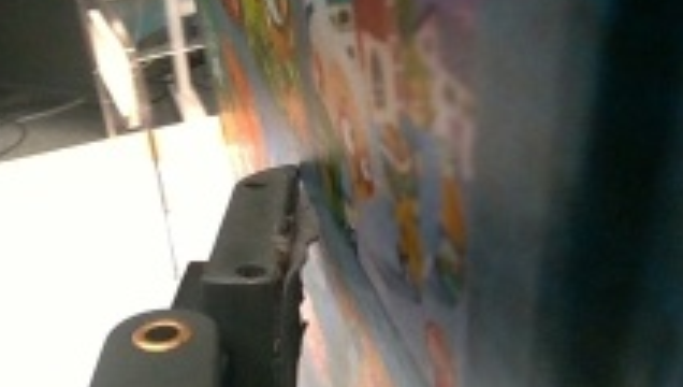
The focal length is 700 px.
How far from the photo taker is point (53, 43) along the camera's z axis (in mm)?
1610

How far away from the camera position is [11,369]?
1.086 feet

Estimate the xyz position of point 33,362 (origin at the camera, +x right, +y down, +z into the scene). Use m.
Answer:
(-0.151, 0.083, 0.338)

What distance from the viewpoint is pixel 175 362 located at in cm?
7.4

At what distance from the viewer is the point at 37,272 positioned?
1.314ft

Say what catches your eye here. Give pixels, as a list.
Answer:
- cartoon cover [410,120]

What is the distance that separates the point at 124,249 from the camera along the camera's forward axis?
17.58 inches

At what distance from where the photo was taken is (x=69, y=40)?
5.249 feet

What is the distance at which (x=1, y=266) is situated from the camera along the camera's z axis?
397 millimetres

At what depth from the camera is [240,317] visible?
0.288ft

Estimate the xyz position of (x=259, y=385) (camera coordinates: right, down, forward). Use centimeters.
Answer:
(-1.0, 2.4, 8.8)
